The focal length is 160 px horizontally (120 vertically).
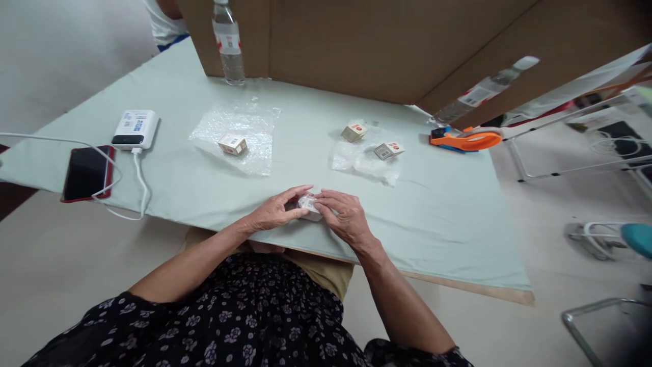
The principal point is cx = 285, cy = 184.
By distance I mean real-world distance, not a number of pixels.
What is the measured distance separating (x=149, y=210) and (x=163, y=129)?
0.920 feet

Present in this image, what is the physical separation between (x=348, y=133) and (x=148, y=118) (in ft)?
1.728

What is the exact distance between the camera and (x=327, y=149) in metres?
0.450

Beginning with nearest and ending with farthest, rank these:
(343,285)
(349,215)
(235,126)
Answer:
1. (349,215)
2. (343,285)
3. (235,126)

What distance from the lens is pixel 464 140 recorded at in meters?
0.484

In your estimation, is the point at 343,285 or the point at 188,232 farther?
the point at 188,232

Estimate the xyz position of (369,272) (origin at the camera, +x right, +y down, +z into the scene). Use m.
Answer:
(0.139, 0.192, 0.265)

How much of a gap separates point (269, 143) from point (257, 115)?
0.141m

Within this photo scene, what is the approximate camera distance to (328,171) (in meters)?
0.417

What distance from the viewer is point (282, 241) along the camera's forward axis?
33.1 centimetres

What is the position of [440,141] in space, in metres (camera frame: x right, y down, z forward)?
(0.482, -0.178, 0.499)

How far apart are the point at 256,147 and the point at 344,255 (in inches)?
15.41

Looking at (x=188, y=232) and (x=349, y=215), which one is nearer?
(x=349, y=215)

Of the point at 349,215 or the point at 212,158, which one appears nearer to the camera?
the point at 349,215

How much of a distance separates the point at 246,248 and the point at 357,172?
1.397ft

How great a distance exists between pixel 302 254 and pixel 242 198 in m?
0.275

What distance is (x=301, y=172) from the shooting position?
16.03 inches

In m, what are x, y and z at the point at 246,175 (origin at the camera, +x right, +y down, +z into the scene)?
(-0.092, -0.027, 0.382)

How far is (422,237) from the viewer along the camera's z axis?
1.210 ft

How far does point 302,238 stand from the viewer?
336mm

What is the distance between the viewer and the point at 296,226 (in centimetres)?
34.2

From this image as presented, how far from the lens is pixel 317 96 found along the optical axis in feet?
1.828

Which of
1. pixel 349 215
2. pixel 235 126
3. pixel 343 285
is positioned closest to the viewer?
pixel 349 215
